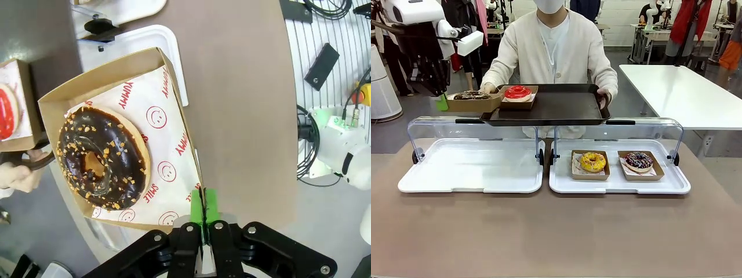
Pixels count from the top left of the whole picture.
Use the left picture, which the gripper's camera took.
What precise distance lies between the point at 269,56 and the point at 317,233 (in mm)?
1648

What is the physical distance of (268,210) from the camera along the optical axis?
20.96 inches

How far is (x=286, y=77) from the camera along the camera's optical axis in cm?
41.4

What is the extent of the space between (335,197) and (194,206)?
5.392ft

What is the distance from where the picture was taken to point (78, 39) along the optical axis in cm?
39.5

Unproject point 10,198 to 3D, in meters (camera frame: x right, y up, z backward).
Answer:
(-2.243, -0.733, -1.963)

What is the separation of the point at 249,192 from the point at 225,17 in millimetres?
426

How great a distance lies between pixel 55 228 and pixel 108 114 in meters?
2.573

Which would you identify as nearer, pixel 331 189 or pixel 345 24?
pixel 345 24

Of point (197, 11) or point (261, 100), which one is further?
point (261, 100)

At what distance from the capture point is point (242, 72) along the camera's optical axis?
1.382ft

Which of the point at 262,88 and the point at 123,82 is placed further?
the point at 262,88

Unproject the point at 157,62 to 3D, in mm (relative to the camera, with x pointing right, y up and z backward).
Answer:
(-19, 54, -136)

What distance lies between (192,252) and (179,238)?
0.015 metres

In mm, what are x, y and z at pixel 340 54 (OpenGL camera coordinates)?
(493, 278, -494)

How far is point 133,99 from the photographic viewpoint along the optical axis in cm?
14.5

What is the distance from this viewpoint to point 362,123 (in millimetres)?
526

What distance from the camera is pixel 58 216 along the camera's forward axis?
6.189 ft

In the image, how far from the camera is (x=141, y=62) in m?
0.135

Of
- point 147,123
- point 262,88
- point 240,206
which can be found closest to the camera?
point 147,123

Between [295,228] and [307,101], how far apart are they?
124.5cm

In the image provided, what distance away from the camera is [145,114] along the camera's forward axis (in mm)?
146

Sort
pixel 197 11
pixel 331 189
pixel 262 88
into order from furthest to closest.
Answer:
pixel 331 189 > pixel 262 88 > pixel 197 11
